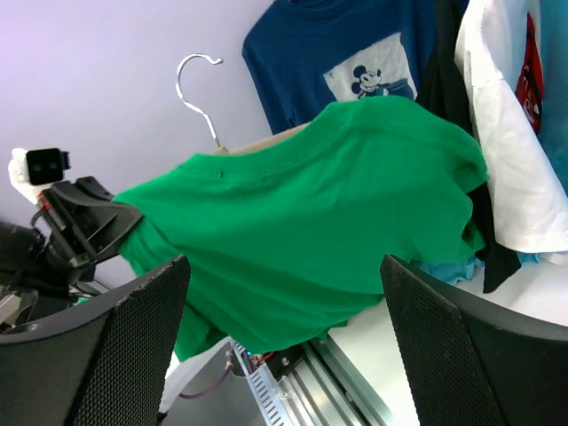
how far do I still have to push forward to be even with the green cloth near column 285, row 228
Something like 11.5cm.
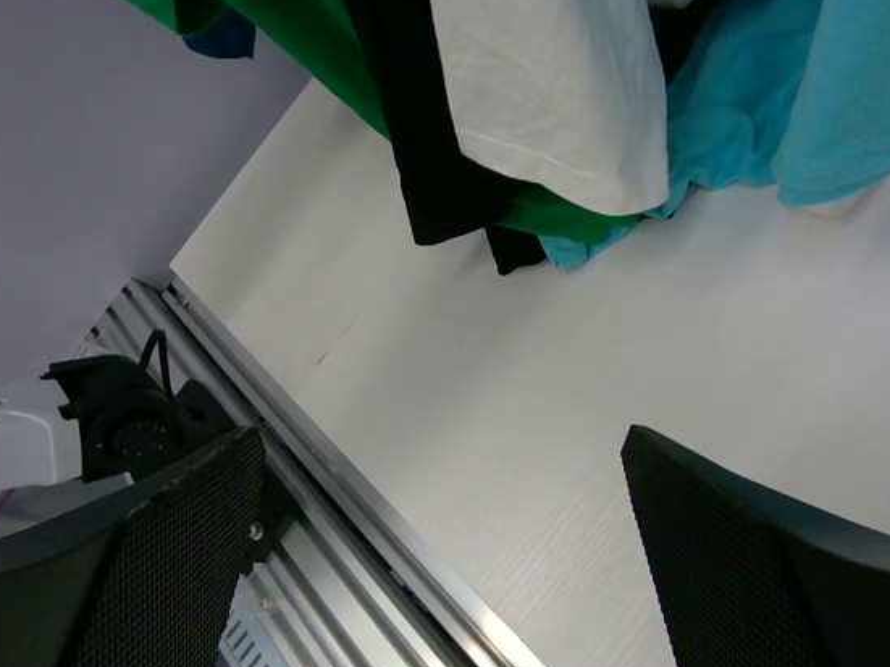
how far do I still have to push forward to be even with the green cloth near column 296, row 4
Something like 27.5cm.
